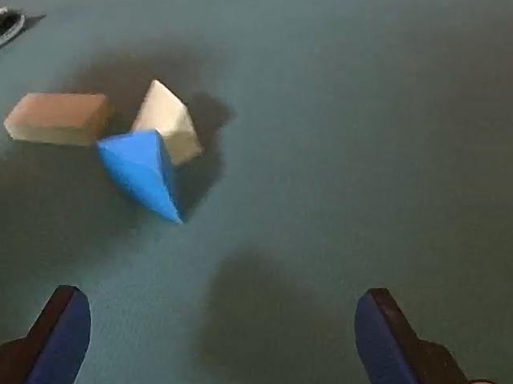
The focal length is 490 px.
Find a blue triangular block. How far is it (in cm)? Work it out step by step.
Pixel: (137, 159)
Opposite edges: (126, 134), (156, 212)
Size in pixels = sqrt((156 - 126)**2 + (212 - 134)**2) = 84 px
Real size ~ 3.4 cm
Depth = focal length * real size / size in pixels = 490 * 3.4 / 84 = 19.8 cm
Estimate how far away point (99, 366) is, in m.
0.158
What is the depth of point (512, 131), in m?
0.195
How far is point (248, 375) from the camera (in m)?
0.146
